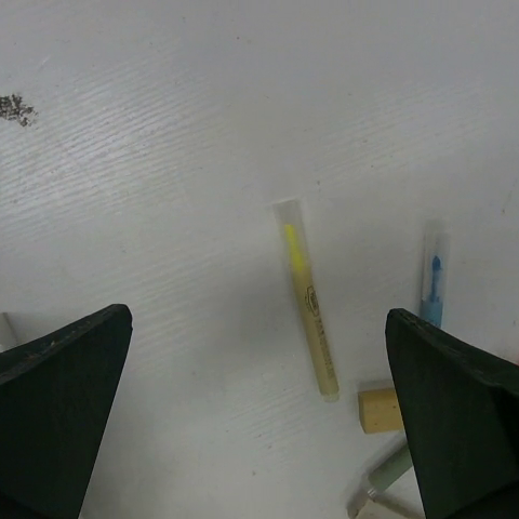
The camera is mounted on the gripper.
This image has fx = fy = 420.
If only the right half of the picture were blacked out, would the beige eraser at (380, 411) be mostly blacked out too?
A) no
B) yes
B)
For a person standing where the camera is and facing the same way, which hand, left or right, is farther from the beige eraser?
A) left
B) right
A)
